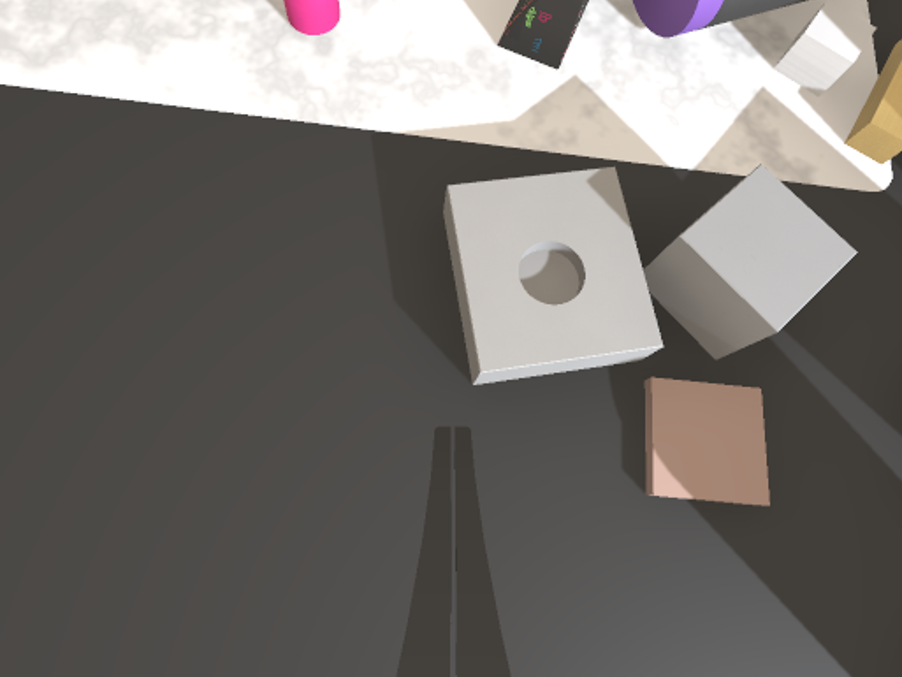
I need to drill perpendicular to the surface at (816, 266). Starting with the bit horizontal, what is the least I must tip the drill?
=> ~90 degrees.
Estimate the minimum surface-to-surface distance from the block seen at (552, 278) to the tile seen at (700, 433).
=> ~9 mm.
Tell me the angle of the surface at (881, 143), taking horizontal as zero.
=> ~90 degrees.
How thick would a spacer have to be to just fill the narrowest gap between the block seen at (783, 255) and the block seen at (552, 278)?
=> ~8 mm.
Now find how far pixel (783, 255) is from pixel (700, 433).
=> ~83 mm.
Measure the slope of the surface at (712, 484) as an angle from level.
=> ~0 degrees.
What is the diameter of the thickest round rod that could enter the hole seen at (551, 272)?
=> ~29 mm.
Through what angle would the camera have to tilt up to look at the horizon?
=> ~75 degrees.
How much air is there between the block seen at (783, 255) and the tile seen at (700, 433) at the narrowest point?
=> ~13 mm.
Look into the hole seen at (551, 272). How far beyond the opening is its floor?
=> ~10 mm.
